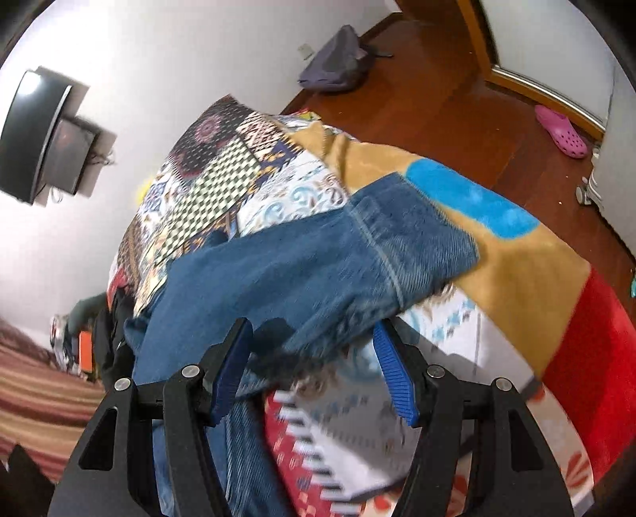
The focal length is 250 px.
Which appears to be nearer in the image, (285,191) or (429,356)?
(429,356)

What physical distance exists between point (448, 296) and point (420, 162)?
0.112 metres

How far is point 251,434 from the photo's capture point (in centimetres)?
10.2

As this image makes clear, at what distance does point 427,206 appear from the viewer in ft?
0.407

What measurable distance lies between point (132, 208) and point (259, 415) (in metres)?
1.524

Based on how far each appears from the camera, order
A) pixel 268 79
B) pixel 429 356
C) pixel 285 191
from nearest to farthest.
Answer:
pixel 429 356, pixel 285 191, pixel 268 79

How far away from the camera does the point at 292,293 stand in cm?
12.6

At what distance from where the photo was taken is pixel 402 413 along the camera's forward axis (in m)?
0.067

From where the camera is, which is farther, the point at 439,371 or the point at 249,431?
the point at 249,431

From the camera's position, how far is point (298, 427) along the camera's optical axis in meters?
0.099

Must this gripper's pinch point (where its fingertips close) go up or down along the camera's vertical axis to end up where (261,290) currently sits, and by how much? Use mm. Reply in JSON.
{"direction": "up", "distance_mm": 22}

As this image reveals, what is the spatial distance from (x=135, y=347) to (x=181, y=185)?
389 millimetres

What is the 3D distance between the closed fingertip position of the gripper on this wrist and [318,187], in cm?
11.6

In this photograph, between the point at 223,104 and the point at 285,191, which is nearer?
the point at 285,191

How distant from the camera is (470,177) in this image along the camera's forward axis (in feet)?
1.996

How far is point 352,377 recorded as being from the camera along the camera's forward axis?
0.107 m

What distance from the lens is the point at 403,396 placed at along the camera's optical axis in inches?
2.74

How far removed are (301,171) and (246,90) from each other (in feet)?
4.220

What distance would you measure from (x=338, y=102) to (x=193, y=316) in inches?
50.82

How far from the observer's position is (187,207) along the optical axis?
45.0cm

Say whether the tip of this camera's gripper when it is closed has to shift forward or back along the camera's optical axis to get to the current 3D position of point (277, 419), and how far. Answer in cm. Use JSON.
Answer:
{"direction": "back", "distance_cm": 2.3}

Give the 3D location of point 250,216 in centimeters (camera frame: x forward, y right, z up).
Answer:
(21.5, -5.5, 4.3)

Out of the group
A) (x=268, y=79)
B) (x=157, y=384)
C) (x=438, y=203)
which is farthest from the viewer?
(x=268, y=79)

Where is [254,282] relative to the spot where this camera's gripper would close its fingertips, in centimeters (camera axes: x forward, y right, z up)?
(0.2, -3.2, 2.6)

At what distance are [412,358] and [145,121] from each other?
4.726 ft

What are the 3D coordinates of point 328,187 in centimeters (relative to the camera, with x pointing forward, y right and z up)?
(18.9, 1.4, 6.0)

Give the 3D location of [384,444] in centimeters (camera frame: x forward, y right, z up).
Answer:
(8.1, 3.2, -7.8)
